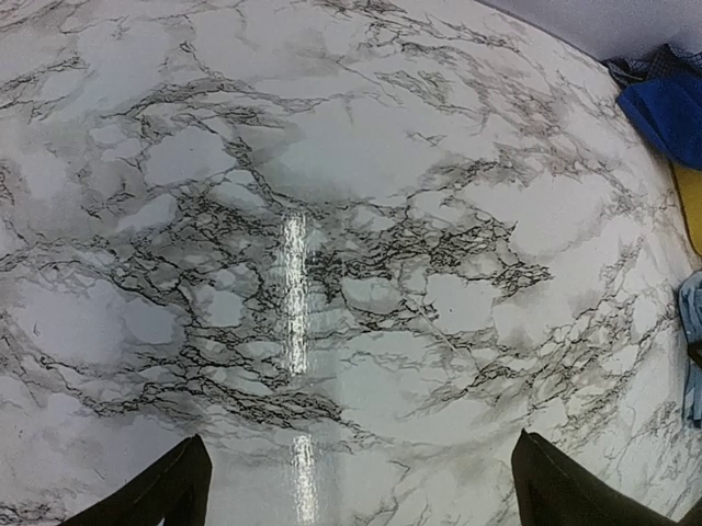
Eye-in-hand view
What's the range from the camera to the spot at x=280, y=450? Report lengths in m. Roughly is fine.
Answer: About 0.20 m.
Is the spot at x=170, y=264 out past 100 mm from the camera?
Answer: Yes.
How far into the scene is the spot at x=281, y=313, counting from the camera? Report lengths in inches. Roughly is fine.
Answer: About 8 in.
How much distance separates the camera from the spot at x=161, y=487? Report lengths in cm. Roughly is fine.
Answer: About 7 cm.
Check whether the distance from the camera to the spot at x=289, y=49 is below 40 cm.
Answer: Yes.
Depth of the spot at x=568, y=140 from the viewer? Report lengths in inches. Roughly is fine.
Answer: About 13 in.
